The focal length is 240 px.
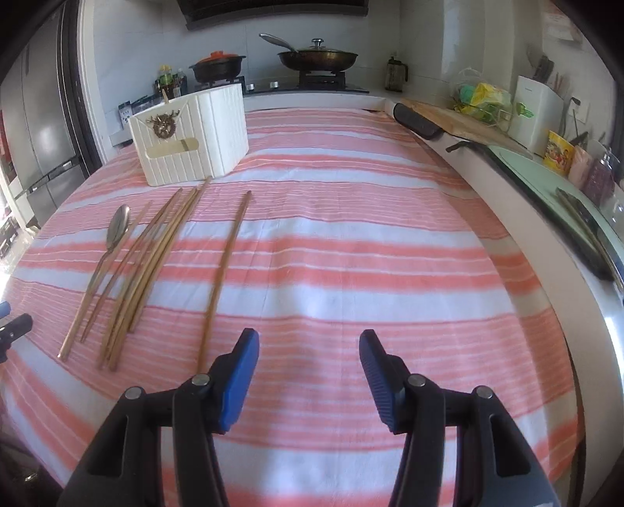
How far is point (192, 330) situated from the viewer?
15.1 centimetres

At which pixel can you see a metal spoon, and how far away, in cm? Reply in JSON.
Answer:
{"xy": [117, 230], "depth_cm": 21.4}

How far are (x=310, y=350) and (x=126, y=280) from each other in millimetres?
180

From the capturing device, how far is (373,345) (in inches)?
3.88

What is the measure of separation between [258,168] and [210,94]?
0.13 metres

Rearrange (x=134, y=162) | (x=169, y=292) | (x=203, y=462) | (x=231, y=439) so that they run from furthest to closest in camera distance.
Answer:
(x=134, y=162) → (x=169, y=292) → (x=231, y=439) → (x=203, y=462)

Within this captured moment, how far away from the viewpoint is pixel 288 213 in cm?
23.5

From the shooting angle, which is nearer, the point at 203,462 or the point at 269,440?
the point at 203,462

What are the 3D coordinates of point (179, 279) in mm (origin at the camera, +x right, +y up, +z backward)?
(-108, -8, -182)

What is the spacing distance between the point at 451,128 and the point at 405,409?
420 mm

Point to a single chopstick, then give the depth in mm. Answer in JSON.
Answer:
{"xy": [224, 273], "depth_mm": 186}

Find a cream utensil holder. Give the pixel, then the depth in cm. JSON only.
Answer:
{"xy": [191, 137], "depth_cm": 25.2}

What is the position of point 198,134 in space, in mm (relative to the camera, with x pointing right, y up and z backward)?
(-141, 174, -250)

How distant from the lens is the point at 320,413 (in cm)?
11.4

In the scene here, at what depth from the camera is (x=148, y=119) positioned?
0.22 metres

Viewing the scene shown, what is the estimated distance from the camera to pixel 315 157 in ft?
1.07

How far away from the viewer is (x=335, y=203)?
246mm

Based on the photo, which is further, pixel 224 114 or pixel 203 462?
pixel 224 114

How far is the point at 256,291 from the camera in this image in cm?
17.4

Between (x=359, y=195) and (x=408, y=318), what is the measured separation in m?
0.16
